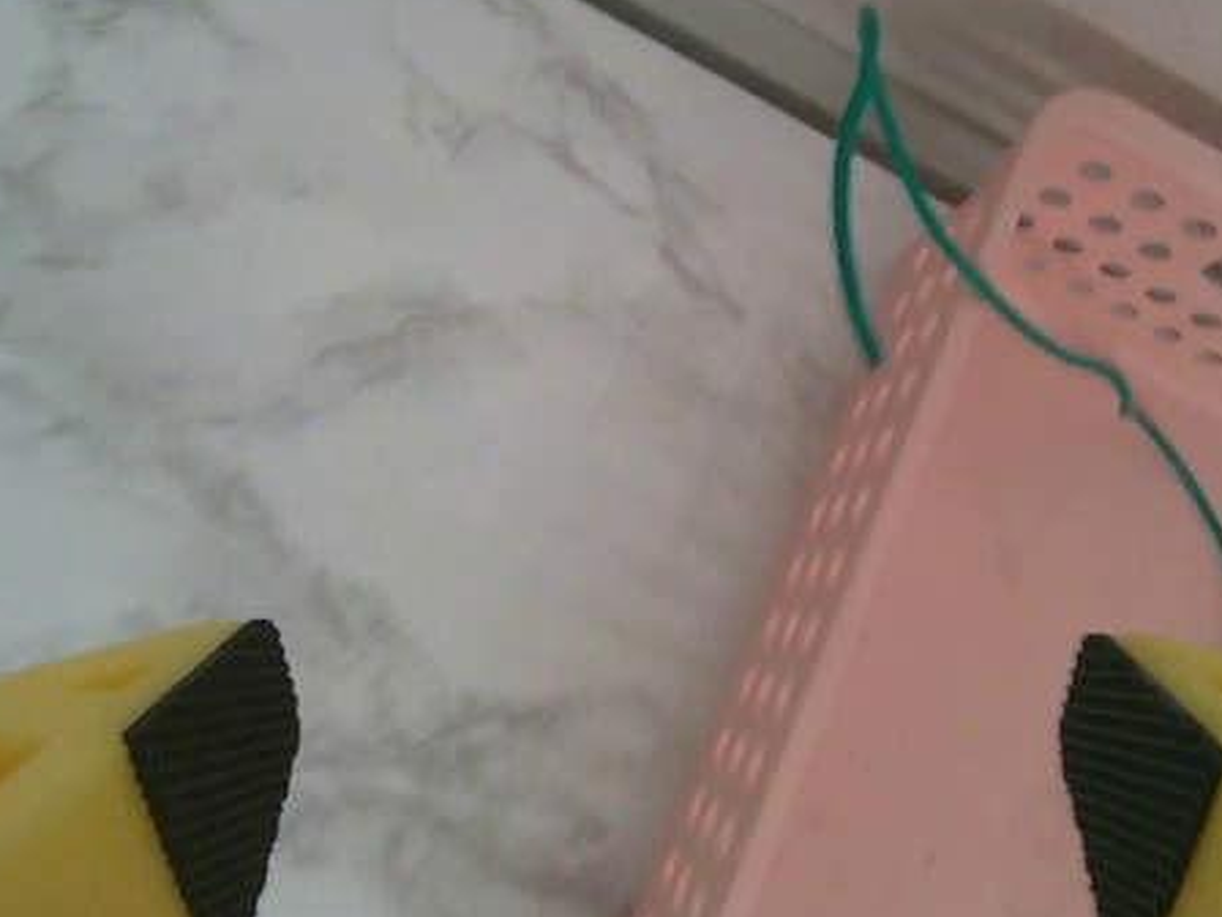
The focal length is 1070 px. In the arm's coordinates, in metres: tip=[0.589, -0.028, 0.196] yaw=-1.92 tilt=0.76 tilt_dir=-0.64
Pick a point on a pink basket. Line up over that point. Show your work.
Pink basket: pixel (871, 850)
Going straight down, the gripper lands at: (496, 622)
Gap right in the picture ≈ 0.097 m
Gap up in the picture ≈ -0.056 m
Picture right, in the arm's axes = (cos(yaw), sin(yaw)) = (cos(-1.92), sin(-1.92)) = (-0.342, -0.940)
Picture up, in the arm's axes = (-sin(yaw), cos(yaw)) = (0.940, -0.342)
Move = gap right · picture right + gap up · picture up = 0.097 · (-0.342, -0.940) + (-0.056) · (0.940, -0.342) = (-0.086, -0.072) m
Goal = tip + move = (0.589, -0.028) + (-0.086, -0.072) = (0.503, -0.100) m
Length of the move = √((-0.086)² + (-0.072)²) = 0.112 m
Lined up to begin with (within 0.02 m)? 0.112 ≥ 0.02, so no
